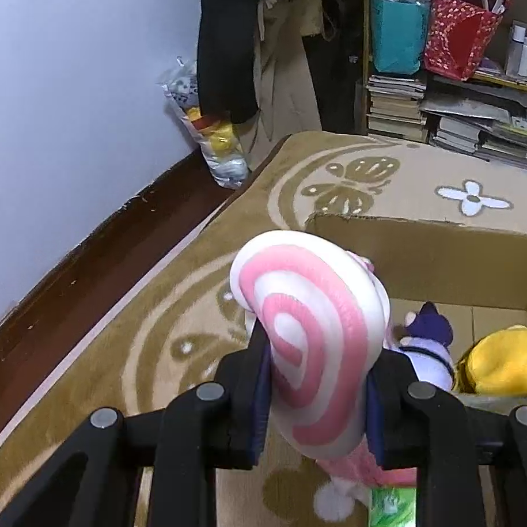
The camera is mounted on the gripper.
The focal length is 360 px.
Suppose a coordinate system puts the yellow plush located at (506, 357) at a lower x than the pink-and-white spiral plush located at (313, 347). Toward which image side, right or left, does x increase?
Left
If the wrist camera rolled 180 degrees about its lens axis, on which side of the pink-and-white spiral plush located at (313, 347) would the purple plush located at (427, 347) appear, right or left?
Left
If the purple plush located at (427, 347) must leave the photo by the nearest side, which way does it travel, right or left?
Right
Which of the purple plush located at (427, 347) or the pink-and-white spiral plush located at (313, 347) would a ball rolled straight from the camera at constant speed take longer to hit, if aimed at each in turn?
The purple plush
